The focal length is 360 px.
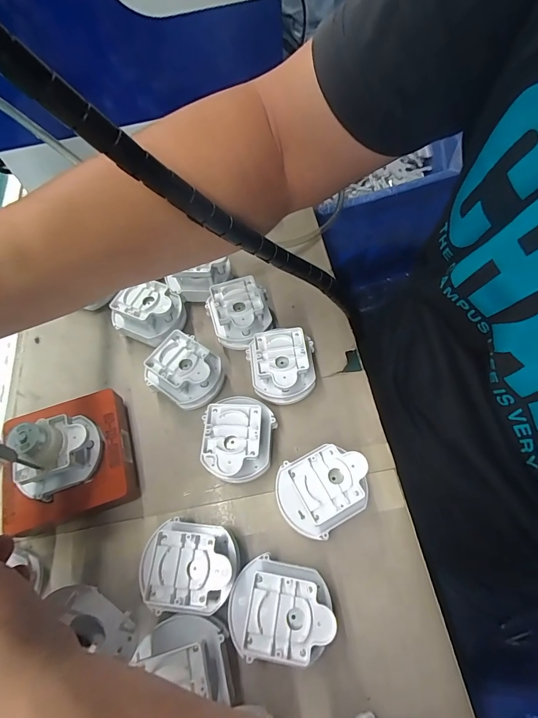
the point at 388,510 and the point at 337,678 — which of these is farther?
the point at 388,510

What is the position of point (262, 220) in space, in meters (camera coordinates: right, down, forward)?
(-0.005, -0.100, 0.265)

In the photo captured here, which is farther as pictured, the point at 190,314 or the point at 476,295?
the point at 190,314

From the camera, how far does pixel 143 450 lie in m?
0.331

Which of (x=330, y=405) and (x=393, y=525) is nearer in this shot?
(x=393, y=525)

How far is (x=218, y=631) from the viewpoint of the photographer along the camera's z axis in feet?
0.804

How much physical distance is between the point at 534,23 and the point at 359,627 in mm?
358

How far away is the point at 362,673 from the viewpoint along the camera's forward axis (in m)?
0.249

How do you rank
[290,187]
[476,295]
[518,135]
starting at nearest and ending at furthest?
1. [518,135]
2. [476,295]
3. [290,187]

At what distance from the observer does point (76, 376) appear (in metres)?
0.371

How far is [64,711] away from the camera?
13.5 centimetres

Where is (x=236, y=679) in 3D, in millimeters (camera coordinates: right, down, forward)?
(-23, 224, 249)

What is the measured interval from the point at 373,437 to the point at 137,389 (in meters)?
0.231

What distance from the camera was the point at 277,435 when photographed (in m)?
0.328

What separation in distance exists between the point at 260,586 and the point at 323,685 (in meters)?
0.084

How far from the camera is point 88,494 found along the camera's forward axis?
0.953 feet

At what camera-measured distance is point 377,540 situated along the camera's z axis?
0.288m

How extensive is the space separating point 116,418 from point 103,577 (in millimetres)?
125

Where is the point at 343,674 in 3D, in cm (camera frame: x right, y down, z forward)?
(5.2, 22.0, 24.7)

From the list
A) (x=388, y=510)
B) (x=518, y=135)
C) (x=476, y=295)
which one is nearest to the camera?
(x=518, y=135)

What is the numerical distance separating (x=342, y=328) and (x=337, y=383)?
6.0 centimetres

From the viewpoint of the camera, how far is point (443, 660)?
0.252 metres

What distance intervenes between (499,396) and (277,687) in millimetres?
245
